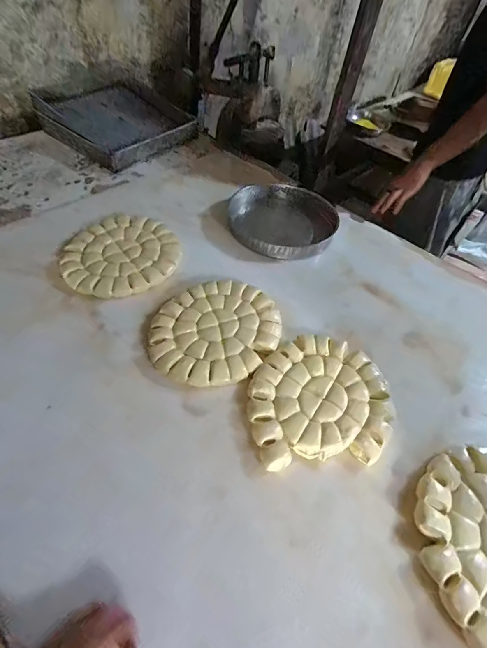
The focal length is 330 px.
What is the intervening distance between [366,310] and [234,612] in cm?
63.0

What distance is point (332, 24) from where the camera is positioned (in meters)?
1.949

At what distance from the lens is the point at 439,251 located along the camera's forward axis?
4.097ft

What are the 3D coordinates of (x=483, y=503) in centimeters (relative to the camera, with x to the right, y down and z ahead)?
(37.5, 28.1, 51.3)

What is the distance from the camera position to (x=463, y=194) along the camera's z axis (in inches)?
43.77

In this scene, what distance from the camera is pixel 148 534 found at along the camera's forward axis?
1.583 feet

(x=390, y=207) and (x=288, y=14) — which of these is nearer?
(x=390, y=207)

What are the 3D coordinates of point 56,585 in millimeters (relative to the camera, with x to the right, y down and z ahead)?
(-249, 348, 436)

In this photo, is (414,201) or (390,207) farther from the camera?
(414,201)

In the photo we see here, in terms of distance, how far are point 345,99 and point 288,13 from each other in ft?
2.552

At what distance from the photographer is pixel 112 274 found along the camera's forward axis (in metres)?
0.750

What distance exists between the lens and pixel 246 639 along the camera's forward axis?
0.417 meters

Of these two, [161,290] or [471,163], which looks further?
[471,163]

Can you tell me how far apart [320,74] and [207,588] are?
2.641 metres

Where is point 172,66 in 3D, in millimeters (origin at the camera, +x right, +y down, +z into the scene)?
(-344, -1250, 1590)

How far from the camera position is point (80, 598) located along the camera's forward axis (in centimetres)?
42.9

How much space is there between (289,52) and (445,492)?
91.48 inches

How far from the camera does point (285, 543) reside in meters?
0.483

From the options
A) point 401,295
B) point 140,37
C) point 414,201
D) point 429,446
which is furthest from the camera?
point 140,37

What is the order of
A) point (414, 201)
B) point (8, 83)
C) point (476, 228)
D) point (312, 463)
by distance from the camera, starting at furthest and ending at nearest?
1. point (476, 228)
2. point (8, 83)
3. point (414, 201)
4. point (312, 463)

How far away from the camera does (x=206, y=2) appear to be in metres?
1.472

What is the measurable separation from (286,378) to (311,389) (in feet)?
0.168

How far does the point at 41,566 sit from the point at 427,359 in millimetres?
770
